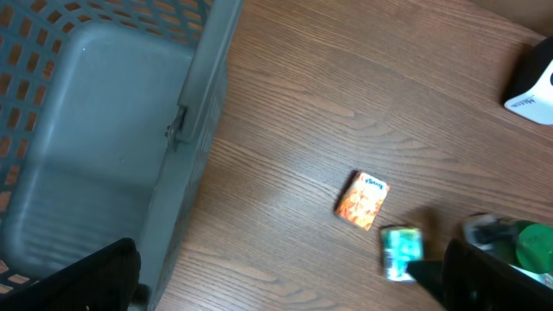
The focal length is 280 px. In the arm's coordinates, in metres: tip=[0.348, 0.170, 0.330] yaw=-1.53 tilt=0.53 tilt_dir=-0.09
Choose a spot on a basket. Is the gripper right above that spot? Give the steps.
Basket: at (114, 63)
Going straight down, the gripper lands at: (260, 192)
Offset right in the picture ≈ -0.217 m
Offset up in the picture ≈ 0.188 m
Picture right, in the arm's axes = (cos(yaw), sin(yaw)) = (cos(-1.53), sin(-1.53)) = (0.041, -0.999)
Picture up, in the arm's axes = (-sin(yaw), cos(yaw)) = (0.999, 0.041)
Move = offset right × picture right + offset up × picture up = -0.217 × (0.041, -0.999) + 0.188 × (0.999, 0.041) = (0.179, 0.224) m
Target = tip + move = (0.348, 0.170) + (0.179, 0.224) = (0.527, 0.394) m
Length of the move = √(0.179² + 0.224²) = 0.287 m
Lined up (within 0.02 m)? 0.287 ≥ 0.02, so no
